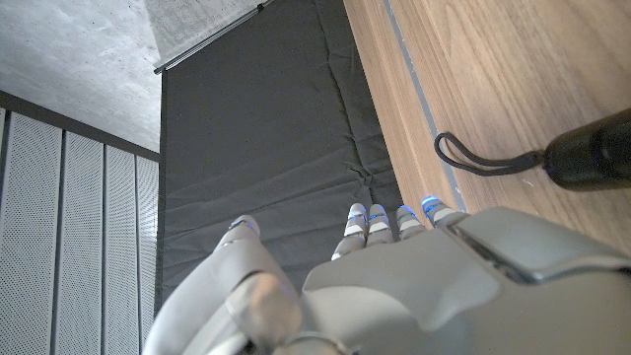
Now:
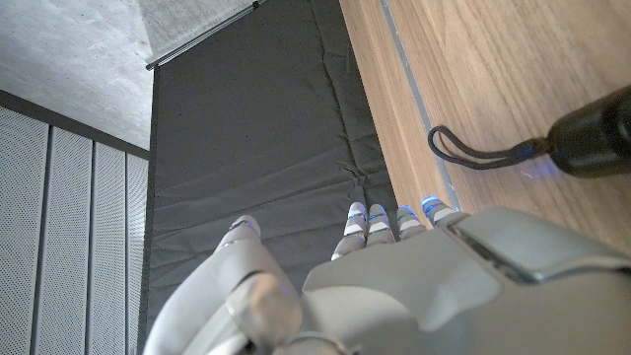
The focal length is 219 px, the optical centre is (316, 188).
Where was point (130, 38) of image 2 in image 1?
[139, 44]
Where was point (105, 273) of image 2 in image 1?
[118, 273]
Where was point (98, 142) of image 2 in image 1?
[108, 145]
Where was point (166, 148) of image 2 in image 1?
[175, 150]
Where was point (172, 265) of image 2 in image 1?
[184, 265]
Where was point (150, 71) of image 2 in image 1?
[158, 75]
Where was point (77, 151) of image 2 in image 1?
[89, 154]
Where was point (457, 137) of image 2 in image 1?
[463, 144]
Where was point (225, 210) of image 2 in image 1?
[234, 211]
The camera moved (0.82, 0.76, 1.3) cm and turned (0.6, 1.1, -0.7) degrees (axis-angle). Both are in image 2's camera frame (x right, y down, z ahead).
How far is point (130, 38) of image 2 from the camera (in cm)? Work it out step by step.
Same point in image 1: (139, 44)
Lens distortion: small, but non-square pixels can throw off triangulation
Estimated depth ≈ 92.9 cm
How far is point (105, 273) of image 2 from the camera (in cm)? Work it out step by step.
Same point in image 1: (118, 273)
Lens distortion: small, but non-square pixels can throw off triangulation
Estimated depth ≈ 127.5 cm
